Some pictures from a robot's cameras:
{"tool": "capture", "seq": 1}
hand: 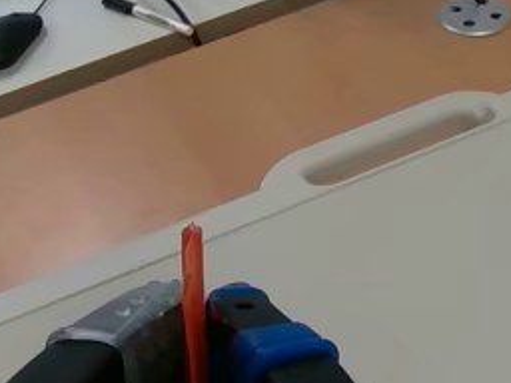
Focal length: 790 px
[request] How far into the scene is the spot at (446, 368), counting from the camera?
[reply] 29.9 centimetres
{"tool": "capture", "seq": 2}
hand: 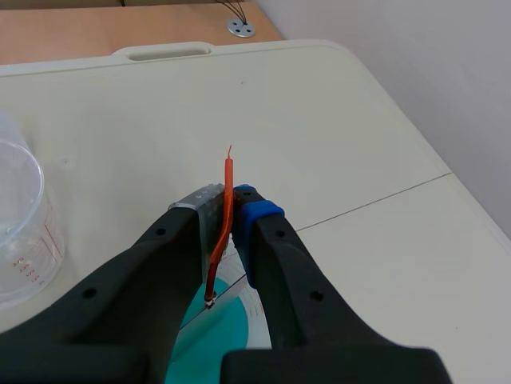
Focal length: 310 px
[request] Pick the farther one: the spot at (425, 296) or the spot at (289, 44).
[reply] the spot at (289, 44)
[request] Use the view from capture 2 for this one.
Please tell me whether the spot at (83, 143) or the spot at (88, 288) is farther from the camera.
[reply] the spot at (83, 143)
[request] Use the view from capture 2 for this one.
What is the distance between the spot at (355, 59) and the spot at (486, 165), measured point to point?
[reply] 26.3 centimetres
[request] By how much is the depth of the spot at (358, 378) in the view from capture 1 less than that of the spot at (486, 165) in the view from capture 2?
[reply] 18.2 centimetres
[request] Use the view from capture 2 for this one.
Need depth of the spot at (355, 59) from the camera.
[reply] 47.1 centimetres
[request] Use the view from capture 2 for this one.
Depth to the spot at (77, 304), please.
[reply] 6.0 centimetres
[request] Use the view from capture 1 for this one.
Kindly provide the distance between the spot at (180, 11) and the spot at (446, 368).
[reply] 66.5 centimetres
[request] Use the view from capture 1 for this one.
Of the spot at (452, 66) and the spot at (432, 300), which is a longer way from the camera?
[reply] the spot at (452, 66)
